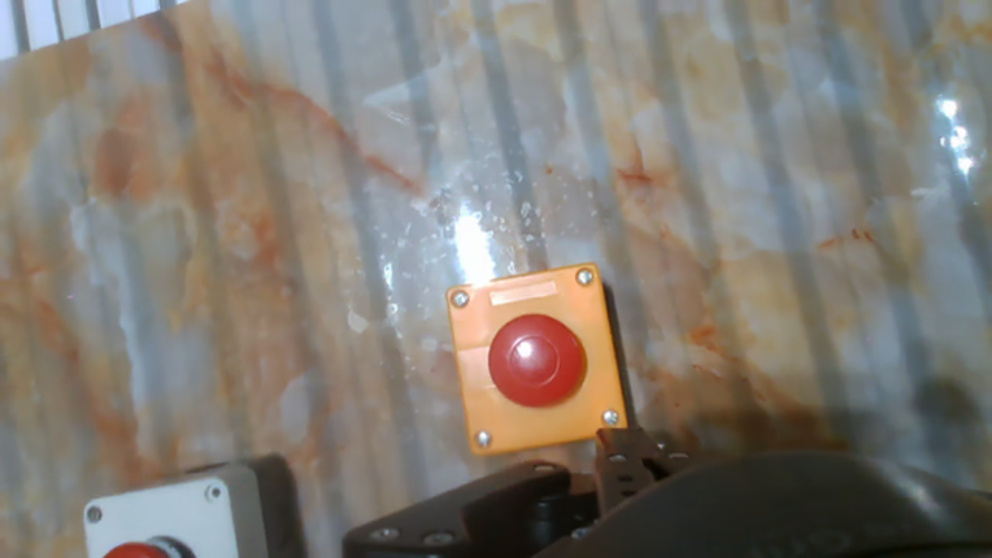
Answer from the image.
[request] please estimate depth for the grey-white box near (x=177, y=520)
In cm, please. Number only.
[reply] 32.1
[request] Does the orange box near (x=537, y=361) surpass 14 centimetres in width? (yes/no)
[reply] no
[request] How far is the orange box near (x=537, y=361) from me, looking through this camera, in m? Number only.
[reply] 0.297
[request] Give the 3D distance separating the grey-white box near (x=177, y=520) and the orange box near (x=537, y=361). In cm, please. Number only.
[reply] 18.1
